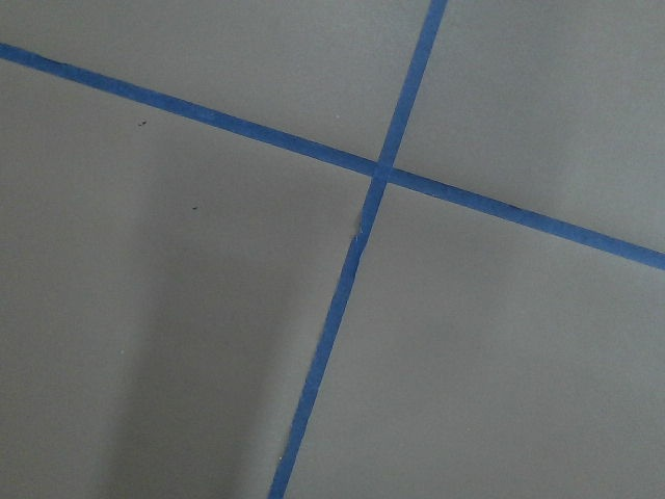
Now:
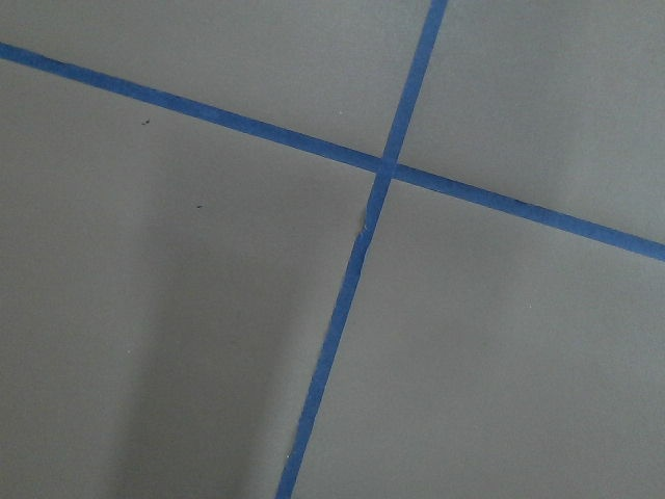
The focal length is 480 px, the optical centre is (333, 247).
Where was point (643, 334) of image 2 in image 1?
[635, 340]
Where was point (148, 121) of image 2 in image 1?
[144, 122]
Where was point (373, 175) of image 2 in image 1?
[369, 179]
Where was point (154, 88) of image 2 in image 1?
[151, 89]
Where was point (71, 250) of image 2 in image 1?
[66, 249]
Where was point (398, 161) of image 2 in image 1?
[394, 165]
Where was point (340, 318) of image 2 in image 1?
[334, 321]
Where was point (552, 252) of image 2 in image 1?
[545, 257]
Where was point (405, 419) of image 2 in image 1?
[398, 422]
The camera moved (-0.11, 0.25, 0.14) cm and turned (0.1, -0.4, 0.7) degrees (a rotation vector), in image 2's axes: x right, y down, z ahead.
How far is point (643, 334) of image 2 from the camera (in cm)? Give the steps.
In image 1: (635, 340)
Lens distortion: small
Without the rotation = (635, 340) rotated by (-0.1, 0.4, -0.7) degrees = (641, 338)
Shift in y = 338 - 334 = 4 px, too small to triangulate
Estimated depth ≈ 31.1 cm
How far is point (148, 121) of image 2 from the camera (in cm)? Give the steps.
In image 1: (144, 122)
Lens distortion: small
Without the rotation = (144, 122) rotated by (-0.1, 0.4, -0.7) degrees = (146, 126)
Shift in y = 126 - 121 = 5 px, too small to triangulate
Estimated depth ≈ 31.5 cm
